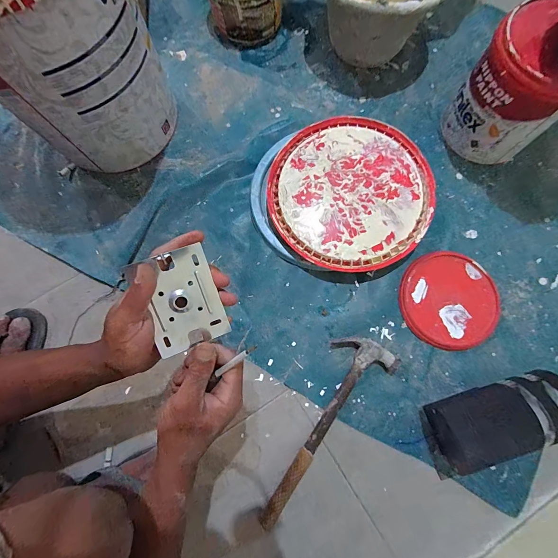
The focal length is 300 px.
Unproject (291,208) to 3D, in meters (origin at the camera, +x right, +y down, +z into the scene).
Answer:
(0.023, -0.134, 0.565)

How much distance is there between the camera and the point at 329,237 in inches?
21.61

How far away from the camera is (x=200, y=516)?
477 millimetres

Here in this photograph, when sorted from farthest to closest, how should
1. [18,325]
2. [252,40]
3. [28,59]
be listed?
[252,40]
[18,325]
[28,59]

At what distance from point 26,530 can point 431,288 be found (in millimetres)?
593

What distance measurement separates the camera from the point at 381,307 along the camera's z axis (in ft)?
1.821

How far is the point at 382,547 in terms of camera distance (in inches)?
18.36

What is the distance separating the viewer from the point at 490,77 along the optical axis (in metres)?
0.494

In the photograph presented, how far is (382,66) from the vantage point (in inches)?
26.35

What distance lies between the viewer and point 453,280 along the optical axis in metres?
0.560

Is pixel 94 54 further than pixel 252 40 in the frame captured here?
No

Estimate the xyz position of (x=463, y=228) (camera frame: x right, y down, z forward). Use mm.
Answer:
(367, -100, 589)

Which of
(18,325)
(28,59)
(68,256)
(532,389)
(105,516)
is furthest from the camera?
(68,256)

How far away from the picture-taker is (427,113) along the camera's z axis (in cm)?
64.8

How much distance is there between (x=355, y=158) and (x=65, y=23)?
0.470 metres

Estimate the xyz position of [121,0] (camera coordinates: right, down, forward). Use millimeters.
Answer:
(-220, -388, 412)

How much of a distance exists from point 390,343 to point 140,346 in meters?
0.425

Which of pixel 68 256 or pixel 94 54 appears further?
pixel 68 256

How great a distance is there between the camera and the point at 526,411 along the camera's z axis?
43.8 centimetres

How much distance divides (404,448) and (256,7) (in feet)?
2.972

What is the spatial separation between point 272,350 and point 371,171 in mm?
391

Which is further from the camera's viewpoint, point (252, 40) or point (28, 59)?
point (252, 40)

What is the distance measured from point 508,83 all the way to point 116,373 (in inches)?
27.16
